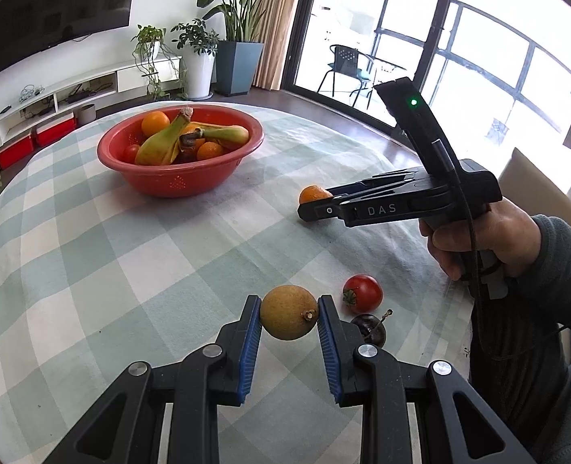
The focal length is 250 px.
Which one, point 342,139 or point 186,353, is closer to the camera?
point 186,353

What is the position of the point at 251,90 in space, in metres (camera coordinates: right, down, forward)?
(-0.350, -1.441, 2.240)

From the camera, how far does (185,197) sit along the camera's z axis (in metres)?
0.247

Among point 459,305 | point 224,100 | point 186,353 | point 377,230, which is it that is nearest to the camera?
point 186,353

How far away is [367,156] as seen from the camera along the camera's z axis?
1.293 ft

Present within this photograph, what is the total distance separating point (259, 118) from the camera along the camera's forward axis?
0.446 meters

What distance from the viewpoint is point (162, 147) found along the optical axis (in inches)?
7.24

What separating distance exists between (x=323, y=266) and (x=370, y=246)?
6.2 centimetres

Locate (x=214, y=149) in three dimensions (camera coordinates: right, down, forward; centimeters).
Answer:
(-8.1, -9.6, 26.8)

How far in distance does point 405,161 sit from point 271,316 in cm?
193.5

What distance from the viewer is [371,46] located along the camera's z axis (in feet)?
9.040

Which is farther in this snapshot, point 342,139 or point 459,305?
point 342,139

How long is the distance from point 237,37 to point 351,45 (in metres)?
1.835

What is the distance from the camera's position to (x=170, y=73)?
1496 mm

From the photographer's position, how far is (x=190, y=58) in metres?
1.539

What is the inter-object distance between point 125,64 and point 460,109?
11.391 ft

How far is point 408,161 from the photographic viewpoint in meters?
1.716
